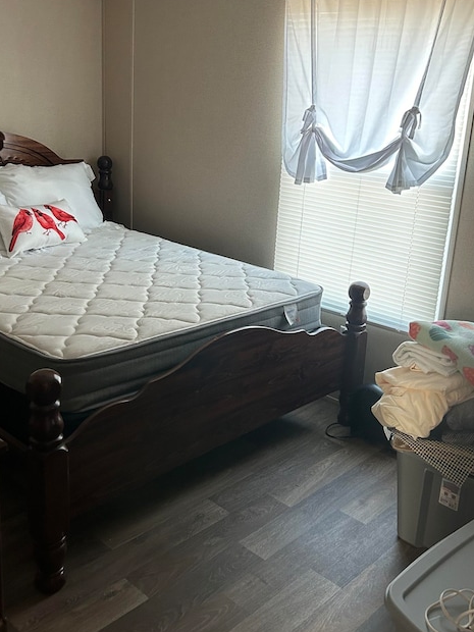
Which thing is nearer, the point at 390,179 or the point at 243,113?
the point at 390,179

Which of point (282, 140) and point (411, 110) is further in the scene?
point (282, 140)

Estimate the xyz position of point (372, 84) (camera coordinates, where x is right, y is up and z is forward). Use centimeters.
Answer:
(61, 104, 288)

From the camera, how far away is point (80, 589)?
207cm

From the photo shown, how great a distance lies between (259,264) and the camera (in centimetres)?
366

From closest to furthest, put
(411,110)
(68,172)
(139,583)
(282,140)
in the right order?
(139,583), (411,110), (282,140), (68,172)

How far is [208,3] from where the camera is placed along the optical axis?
357 centimetres

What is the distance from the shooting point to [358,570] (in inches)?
86.8

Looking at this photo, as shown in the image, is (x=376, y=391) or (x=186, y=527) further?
(x=376, y=391)

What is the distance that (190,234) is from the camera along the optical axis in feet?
13.2

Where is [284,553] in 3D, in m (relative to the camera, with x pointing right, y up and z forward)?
(0.17, -0.82, 2.27)

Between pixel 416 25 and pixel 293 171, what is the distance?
2.94 feet

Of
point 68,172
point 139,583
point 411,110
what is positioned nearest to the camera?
point 139,583

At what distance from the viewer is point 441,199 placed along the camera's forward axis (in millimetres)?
2854

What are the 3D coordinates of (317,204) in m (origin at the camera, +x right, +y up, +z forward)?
(0.41, 0.57, 3.32)

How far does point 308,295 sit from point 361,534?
1.08m

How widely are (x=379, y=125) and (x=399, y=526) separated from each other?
5.54ft

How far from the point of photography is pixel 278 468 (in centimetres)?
278

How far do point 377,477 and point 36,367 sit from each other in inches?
58.1

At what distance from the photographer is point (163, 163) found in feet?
13.3

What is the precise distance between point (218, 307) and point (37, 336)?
29.5 inches

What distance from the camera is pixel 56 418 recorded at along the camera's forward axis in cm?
192

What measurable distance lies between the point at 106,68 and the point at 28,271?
185 cm
